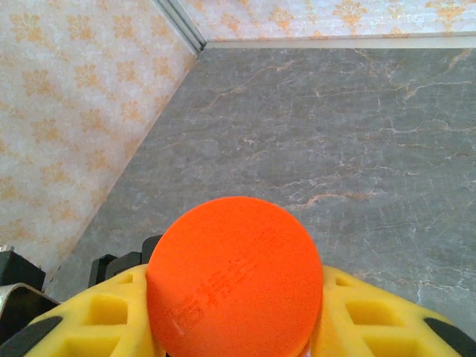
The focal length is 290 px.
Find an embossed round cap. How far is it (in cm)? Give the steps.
Pixel: (233, 275)
Opposite edges: (146, 277), (321, 277)
Apparent size = 321 - 146 = 175 px
True size: about 4.7 cm
Distance = focal length * true size / apparent size = 290 * 4.7 / 175 = 7.8 cm
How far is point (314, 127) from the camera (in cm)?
45.7
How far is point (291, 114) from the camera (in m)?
0.494
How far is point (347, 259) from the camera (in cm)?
34.5
